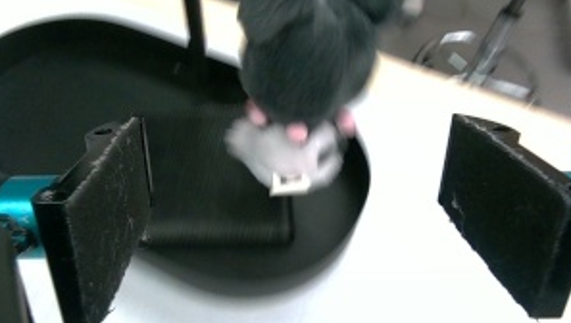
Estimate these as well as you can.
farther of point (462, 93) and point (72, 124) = point (462, 93)
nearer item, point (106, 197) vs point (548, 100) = point (106, 197)
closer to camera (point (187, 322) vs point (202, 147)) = point (187, 322)
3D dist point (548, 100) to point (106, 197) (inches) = 56
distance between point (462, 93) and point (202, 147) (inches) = 9
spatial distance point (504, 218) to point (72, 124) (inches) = 11
